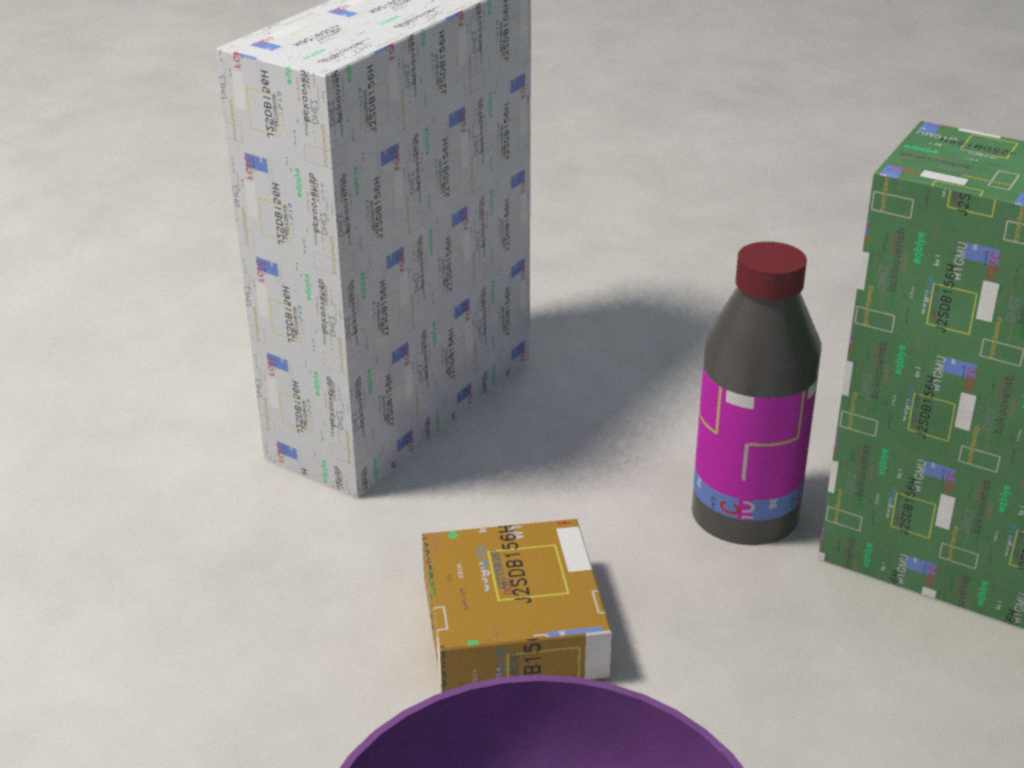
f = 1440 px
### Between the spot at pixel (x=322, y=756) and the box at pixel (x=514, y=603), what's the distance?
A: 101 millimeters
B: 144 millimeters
A

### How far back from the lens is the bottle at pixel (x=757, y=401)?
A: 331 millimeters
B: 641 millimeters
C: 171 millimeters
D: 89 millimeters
B

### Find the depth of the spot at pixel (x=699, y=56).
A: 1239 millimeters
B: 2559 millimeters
A

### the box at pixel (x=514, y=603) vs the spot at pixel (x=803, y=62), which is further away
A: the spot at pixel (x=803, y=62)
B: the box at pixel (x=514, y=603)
A

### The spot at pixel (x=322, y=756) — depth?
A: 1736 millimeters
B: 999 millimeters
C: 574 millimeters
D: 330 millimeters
C

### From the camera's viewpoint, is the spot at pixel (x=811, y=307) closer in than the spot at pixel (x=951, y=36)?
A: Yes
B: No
A

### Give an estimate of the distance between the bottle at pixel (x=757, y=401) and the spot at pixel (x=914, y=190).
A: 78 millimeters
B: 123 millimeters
B

